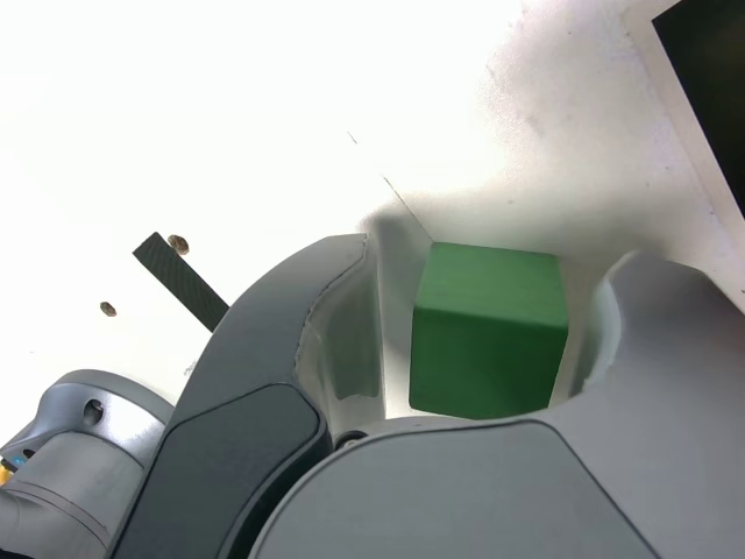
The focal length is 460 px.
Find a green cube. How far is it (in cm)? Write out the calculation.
Position in the image: (490, 311)
Opposite edges: (412, 326), (565, 342)
Size in the image = sqrt((565 - 412)^2 + (342 - 326)^2) = 154 px
Actual size: about 3.9 cm
Depth = focal length * actual size / size in the image = 460 * 3.9 / 154 = 11.6 cm
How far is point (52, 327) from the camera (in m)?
0.234
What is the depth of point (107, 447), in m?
0.233
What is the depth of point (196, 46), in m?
0.139
